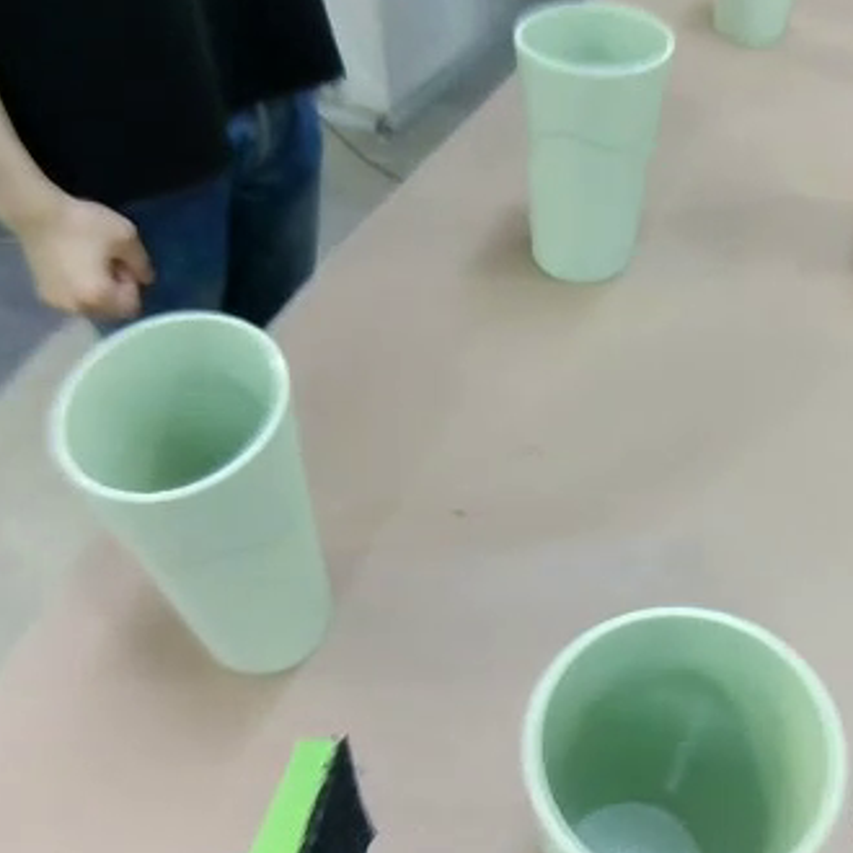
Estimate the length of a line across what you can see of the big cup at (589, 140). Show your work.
Real span ≈ 7.2 cm
Endpoints: (528, 140), (655, 140)
Span in the image = 655 − 528 = 127 px
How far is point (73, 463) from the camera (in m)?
0.299
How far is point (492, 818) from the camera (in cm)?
38.8
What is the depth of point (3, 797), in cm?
37.6
